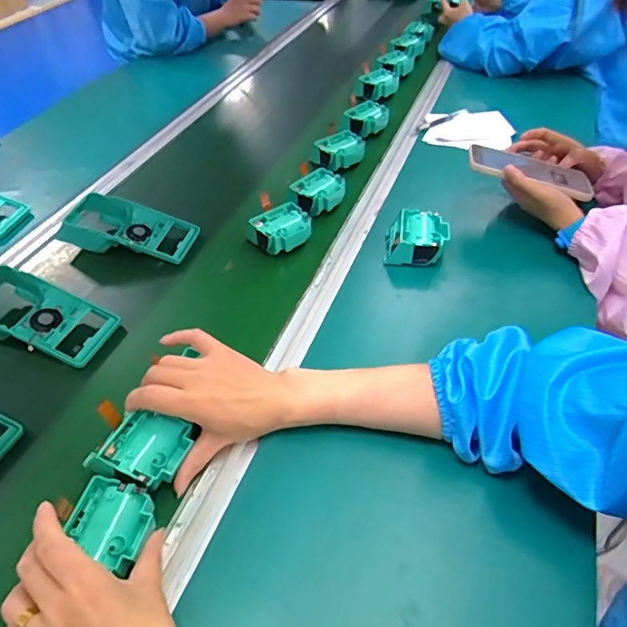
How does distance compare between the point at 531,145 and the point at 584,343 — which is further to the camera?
the point at 531,145

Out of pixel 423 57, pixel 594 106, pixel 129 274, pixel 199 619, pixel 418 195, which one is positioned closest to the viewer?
pixel 199 619

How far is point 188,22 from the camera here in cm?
130.9

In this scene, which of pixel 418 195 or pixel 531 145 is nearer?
pixel 531 145

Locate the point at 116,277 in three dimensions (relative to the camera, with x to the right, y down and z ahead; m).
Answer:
(-0.278, -0.052, 0.711)

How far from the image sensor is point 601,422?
0.360 metres

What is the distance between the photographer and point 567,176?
2.245ft

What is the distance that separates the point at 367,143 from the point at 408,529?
67.9cm

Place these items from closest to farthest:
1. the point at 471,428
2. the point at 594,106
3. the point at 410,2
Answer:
the point at 471,428 → the point at 594,106 → the point at 410,2

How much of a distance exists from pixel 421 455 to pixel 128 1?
4.455 ft

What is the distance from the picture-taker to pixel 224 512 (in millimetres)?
441

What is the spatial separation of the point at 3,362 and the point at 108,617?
1.238 feet

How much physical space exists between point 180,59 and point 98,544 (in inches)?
52.26

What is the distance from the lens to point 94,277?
719 mm

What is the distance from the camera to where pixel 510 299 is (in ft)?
2.135

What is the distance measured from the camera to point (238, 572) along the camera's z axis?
0.405 meters

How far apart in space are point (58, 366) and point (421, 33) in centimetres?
120.2

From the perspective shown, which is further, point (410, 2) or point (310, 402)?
point (410, 2)

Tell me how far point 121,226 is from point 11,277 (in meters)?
0.182

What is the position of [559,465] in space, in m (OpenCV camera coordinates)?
(0.183, 0.113, 0.374)

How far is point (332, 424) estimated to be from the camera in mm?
483

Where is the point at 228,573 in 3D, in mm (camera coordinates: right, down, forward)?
(-68, 209, 405)

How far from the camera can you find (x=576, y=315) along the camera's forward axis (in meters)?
0.641
